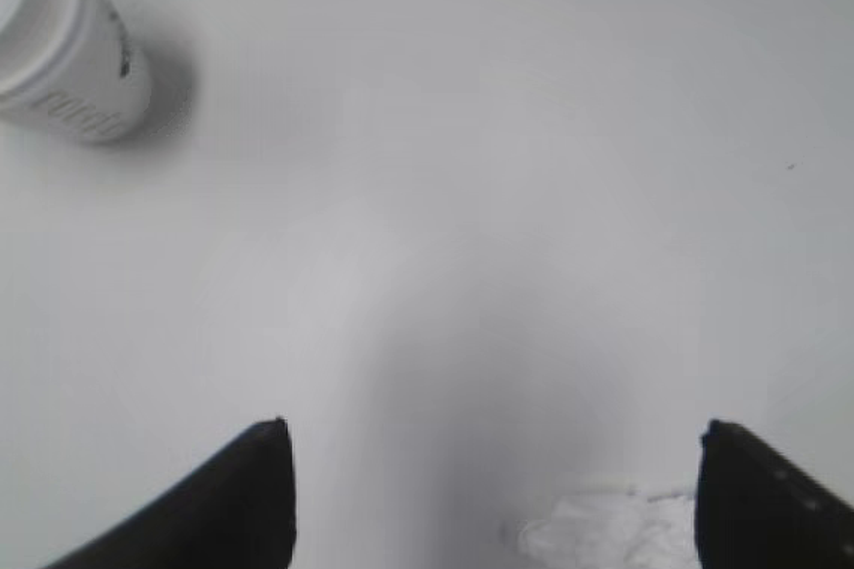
Relative to my fingertips, how far to the side is the white cup near (60,42)? Tell me briefly.
Approximately 147mm left.

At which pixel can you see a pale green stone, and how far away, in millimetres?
I'd need a view that shows the pale green stone, and this one doesn't.

